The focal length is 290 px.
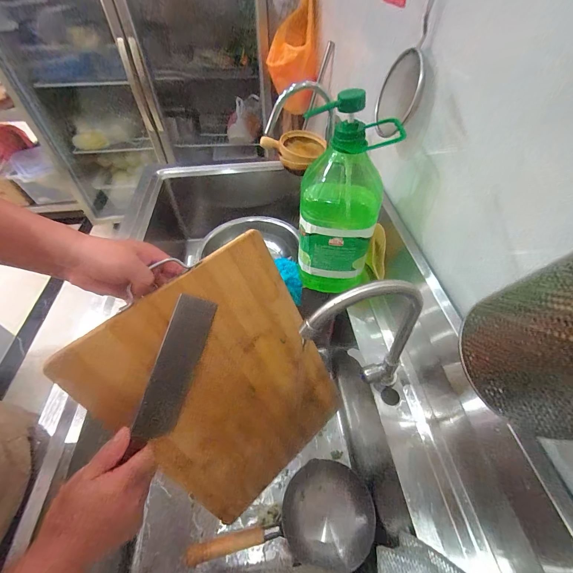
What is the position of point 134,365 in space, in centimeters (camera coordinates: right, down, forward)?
(-20.0, 10.5, 38.3)

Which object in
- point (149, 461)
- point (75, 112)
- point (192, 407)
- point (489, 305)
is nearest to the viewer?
point (489, 305)

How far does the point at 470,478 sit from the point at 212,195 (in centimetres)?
114.0

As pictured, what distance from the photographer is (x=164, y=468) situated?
0.45 metres

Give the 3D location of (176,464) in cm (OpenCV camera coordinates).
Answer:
(-17.0, 27.4, 44.7)

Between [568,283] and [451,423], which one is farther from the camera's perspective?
[451,423]

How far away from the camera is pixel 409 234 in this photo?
568 mm

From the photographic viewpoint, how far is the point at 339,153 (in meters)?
0.48

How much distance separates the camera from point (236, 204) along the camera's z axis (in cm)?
118.2

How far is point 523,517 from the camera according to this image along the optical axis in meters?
0.38

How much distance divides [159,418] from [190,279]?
19.5 centimetres

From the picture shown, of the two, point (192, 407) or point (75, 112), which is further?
point (75, 112)

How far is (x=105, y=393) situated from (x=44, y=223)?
21.8cm

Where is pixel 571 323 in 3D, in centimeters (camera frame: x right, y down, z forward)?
(21.6, 2.8, 22.0)

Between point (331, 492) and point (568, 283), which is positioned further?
point (331, 492)

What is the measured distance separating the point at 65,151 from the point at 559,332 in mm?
2308

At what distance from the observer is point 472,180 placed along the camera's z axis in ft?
1.44

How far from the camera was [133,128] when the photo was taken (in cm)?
169.2

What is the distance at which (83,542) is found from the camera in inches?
11.12

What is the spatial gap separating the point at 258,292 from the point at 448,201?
34.9 centimetres

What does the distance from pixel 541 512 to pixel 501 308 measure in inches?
12.96

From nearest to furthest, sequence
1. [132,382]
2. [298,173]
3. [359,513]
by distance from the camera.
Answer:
[132,382], [359,513], [298,173]

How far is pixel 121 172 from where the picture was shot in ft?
6.34
